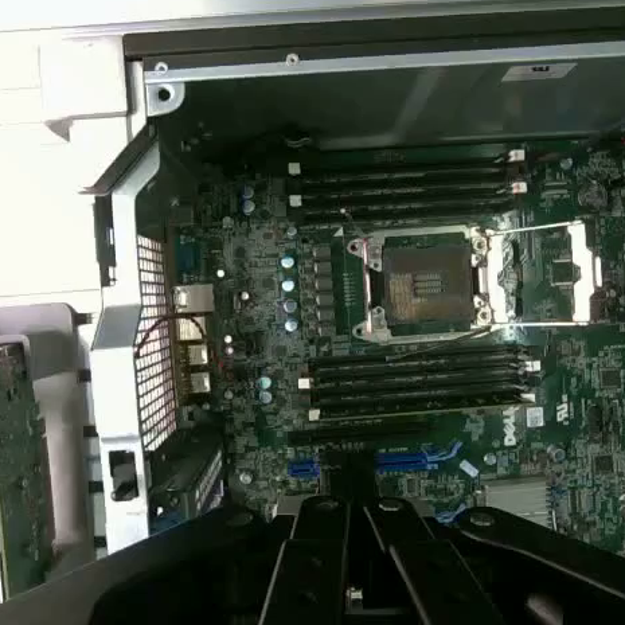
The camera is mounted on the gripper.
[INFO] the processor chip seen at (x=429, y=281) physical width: 6 centimetres
